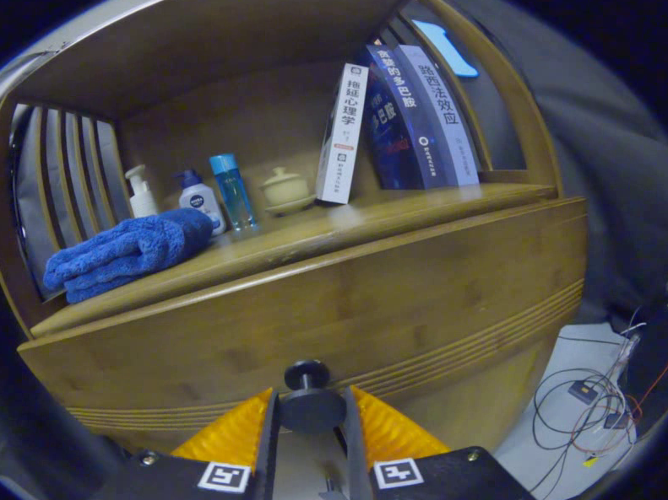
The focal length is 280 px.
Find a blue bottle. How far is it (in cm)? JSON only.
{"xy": [232, 190], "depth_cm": 39.1}
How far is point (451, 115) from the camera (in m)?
0.23
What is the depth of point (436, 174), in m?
0.28
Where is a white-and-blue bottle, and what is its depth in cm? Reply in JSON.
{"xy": [198, 197], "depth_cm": 40.2}
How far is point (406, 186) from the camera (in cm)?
34.2
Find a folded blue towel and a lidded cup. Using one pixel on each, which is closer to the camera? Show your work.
Folded blue towel: at (128, 250), depth ≈ 20.1 cm
Lidded cup: at (285, 190), depth ≈ 37.6 cm
Compare the depths: 20.1 < 37.6
Closer: folded blue towel
